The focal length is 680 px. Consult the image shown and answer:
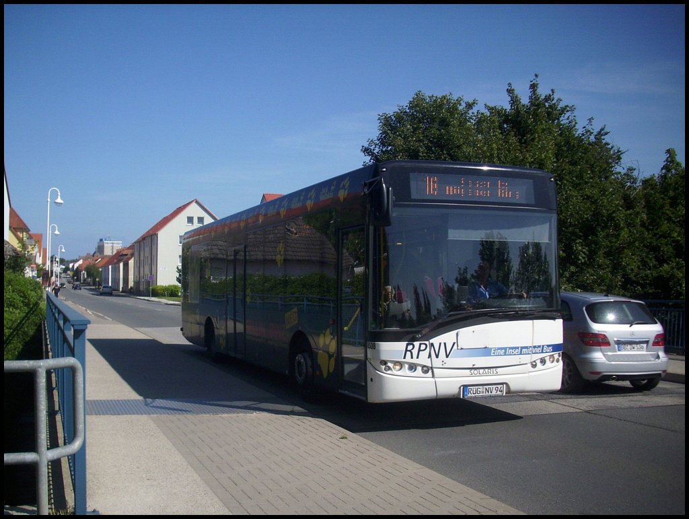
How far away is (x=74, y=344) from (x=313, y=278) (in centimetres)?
494

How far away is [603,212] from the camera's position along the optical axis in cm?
1736

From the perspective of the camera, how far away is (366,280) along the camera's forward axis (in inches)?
314

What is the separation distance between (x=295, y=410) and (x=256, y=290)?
323 cm

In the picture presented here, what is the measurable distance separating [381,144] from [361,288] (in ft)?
61.8

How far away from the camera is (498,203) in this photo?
27.5 feet

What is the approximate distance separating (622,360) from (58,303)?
840 cm

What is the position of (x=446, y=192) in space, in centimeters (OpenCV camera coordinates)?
(123, -80, 820)

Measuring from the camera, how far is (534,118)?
23172 mm

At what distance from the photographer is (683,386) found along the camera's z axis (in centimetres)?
1243

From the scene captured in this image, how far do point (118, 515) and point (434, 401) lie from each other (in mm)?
6239

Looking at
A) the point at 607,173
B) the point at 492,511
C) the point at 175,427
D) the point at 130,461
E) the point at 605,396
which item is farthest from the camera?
the point at 607,173

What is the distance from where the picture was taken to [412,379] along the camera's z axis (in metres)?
7.84

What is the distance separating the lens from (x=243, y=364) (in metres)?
15.6

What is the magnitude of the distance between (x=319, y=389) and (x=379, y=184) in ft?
13.4

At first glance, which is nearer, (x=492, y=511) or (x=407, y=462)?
(x=492, y=511)

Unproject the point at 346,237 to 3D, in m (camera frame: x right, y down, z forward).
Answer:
(0.02, -0.27, 8.71)

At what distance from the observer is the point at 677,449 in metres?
7.39

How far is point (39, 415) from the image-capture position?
4898 mm

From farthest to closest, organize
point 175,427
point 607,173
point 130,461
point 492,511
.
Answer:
point 607,173 → point 175,427 → point 130,461 → point 492,511

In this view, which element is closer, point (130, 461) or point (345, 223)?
point (130, 461)

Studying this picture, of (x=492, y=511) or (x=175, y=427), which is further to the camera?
(x=175, y=427)

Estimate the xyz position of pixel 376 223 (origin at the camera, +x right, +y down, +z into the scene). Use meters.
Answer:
(0.36, -0.41, 7.75)
